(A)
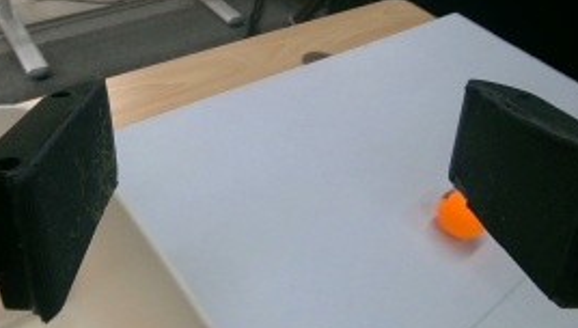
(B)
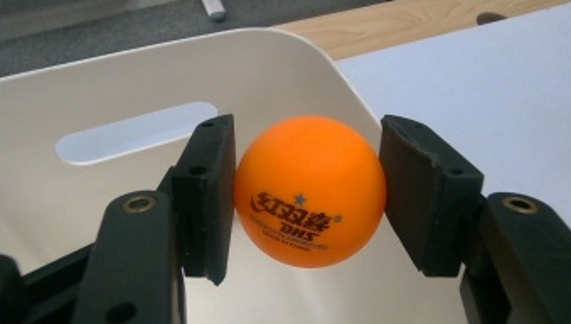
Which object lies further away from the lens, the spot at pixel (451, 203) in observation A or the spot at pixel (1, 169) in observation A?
the spot at pixel (451, 203) in observation A
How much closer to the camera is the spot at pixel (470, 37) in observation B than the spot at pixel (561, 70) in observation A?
0.904 metres
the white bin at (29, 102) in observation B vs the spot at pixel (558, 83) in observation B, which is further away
the spot at pixel (558, 83) in observation B
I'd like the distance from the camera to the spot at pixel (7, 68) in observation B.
1.278 metres
